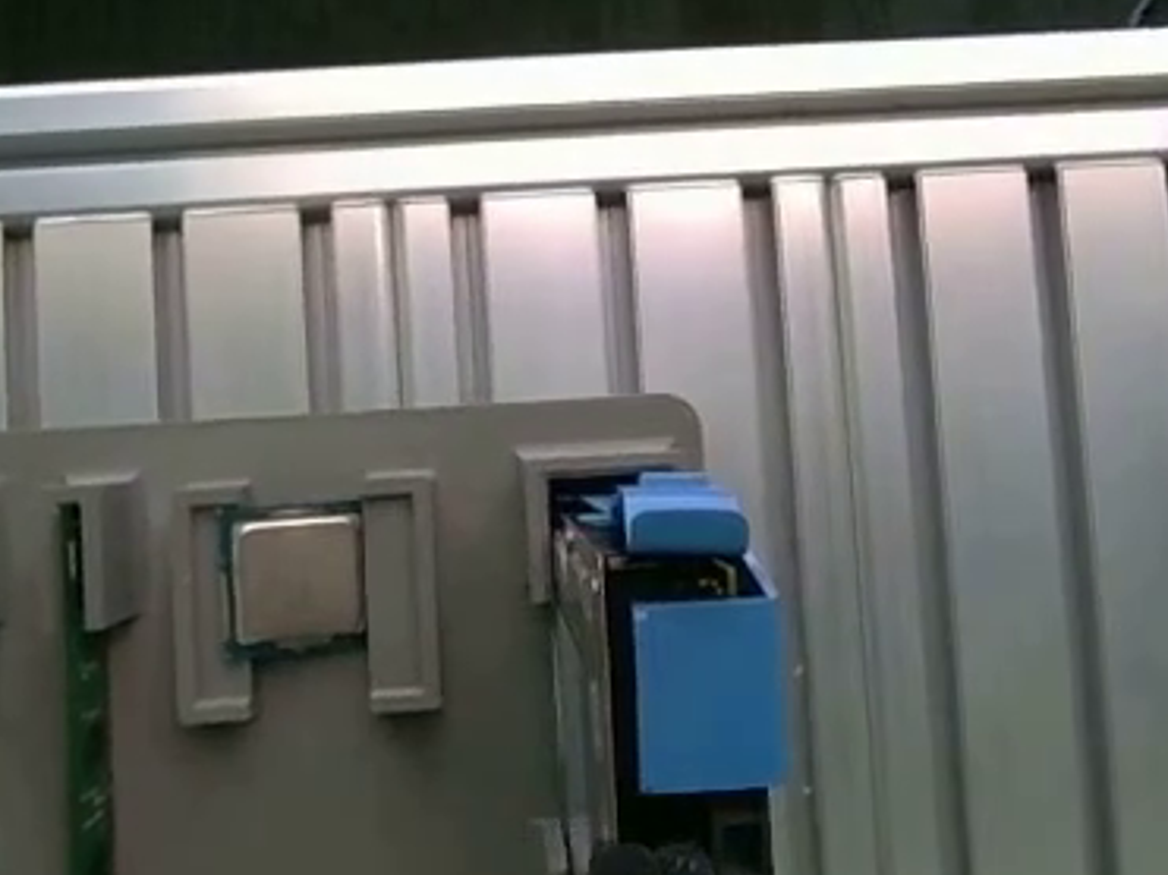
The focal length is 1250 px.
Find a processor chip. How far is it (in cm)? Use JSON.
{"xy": [294, 577], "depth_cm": 30.3}
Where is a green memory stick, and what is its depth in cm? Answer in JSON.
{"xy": [86, 801], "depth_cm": 28.9}
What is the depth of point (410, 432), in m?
0.316
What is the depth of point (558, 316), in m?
0.327
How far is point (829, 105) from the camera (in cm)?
33.7
